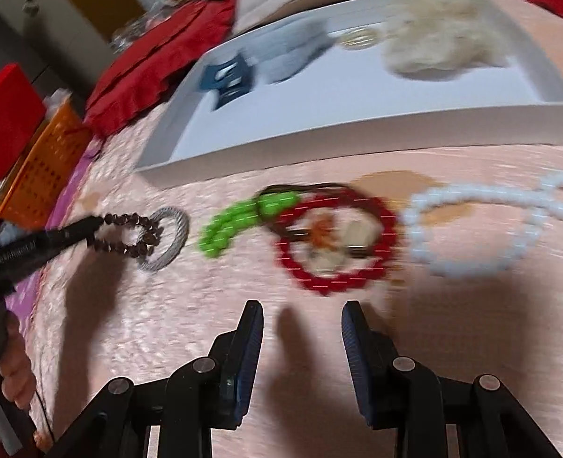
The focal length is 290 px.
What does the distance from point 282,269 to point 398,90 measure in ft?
0.488

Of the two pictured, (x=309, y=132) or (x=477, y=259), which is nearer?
(x=477, y=259)

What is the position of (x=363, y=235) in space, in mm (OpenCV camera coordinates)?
(40, 3, 137)

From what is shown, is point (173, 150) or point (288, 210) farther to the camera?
point (173, 150)

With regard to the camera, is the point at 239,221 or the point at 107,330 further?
the point at 107,330

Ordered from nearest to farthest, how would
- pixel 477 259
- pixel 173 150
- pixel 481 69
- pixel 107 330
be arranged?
pixel 477 259 → pixel 481 69 → pixel 107 330 → pixel 173 150

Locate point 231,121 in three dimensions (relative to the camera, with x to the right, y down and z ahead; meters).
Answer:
(-0.047, -0.098, 0.251)

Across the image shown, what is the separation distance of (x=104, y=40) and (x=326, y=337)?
1.671m

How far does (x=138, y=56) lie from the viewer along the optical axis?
1.160 ft

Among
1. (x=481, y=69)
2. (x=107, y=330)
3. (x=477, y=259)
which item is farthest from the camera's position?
(x=107, y=330)

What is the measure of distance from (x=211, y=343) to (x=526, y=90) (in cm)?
26.6

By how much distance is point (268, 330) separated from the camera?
0.460 ft

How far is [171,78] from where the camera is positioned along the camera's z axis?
1.140 ft

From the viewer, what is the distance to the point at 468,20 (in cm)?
14.4

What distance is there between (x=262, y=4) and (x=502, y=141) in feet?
1.177

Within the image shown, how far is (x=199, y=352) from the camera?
0.498 ft

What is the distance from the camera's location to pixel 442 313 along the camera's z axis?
0.106 meters

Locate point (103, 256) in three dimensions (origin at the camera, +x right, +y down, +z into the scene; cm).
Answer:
(-18.0, 2.6, 25.2)

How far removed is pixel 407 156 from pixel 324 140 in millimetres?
49

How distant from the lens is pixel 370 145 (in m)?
0.156

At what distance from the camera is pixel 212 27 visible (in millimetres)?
340

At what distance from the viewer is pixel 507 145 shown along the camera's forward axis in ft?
0.405

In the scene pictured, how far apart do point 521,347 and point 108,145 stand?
1.838 feet
